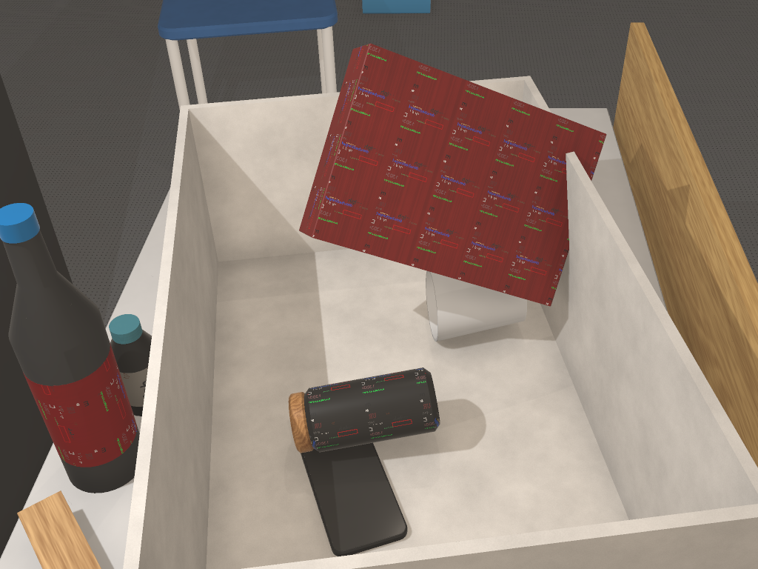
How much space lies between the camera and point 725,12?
3.12 m

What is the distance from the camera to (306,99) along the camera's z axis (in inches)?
37.23

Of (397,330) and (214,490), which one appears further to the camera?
(397,330)

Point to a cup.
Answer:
[468, 307]

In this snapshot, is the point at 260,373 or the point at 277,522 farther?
the point at 260,373

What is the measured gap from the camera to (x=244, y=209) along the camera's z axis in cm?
102.9

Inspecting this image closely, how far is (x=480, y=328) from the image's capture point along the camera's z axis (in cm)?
92.3

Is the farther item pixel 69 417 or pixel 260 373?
pixel 260 373

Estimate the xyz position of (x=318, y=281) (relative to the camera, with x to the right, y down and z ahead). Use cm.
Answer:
(-7.5, -0.4, 103.8)

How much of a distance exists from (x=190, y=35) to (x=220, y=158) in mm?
1175

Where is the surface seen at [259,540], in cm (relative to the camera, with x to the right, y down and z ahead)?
(-10.8, 23.1, 75.9)

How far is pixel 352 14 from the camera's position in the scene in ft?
10.56

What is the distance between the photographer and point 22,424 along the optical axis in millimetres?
1500

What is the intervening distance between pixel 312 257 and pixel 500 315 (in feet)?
0.92

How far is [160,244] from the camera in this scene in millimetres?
1115

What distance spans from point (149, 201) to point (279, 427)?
155.3 cm

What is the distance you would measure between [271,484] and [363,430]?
0.11m

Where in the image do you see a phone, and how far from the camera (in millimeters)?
(354, 498), 781 millimeters

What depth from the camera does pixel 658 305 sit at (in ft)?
2.17
